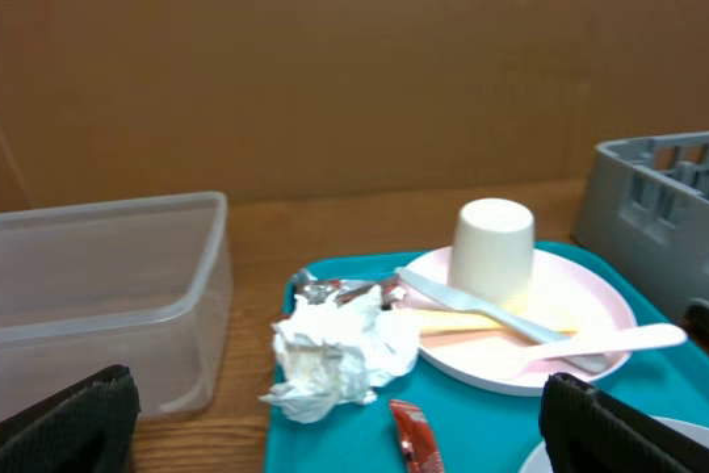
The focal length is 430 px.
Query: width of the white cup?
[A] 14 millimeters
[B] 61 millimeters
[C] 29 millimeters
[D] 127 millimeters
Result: B
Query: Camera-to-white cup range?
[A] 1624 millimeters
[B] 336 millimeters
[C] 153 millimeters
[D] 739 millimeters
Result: B
